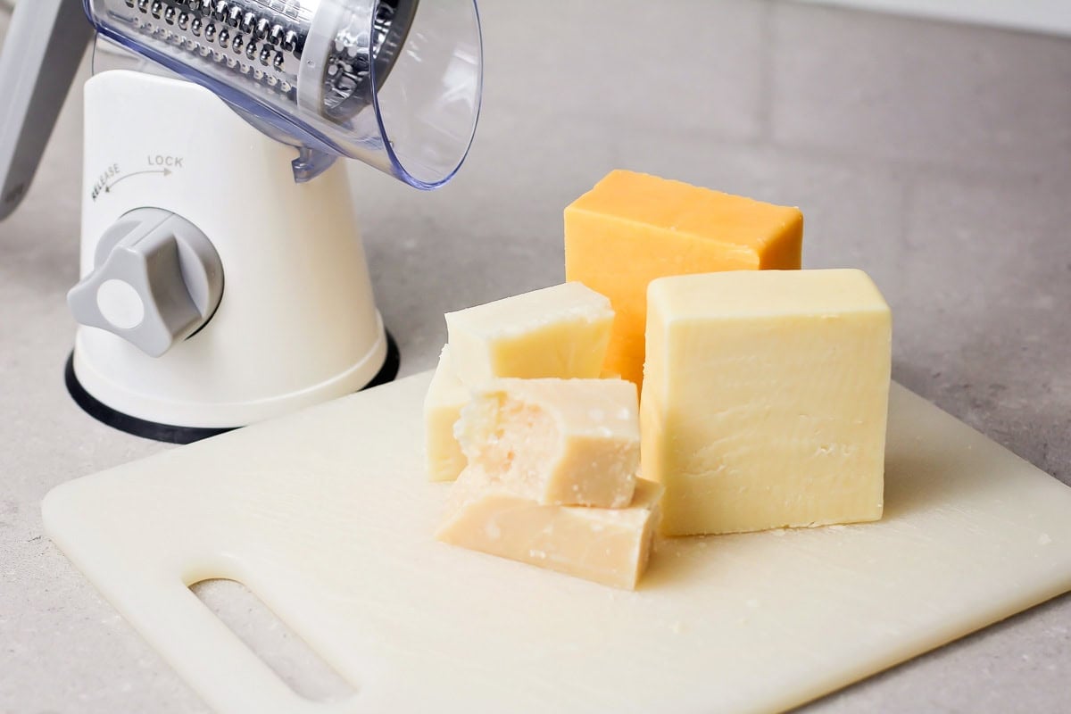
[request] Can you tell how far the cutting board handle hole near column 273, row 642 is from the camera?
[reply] Around 0.61 metres
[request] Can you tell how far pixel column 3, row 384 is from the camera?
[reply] Around 0.75 metres
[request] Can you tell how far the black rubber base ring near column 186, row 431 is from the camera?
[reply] Around 0.71 metres
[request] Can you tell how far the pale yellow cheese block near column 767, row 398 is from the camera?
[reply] Around 0.62 metres
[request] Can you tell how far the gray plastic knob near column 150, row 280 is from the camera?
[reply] Around 0.67 metres
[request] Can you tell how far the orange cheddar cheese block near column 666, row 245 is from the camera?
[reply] Around 0.66 metres
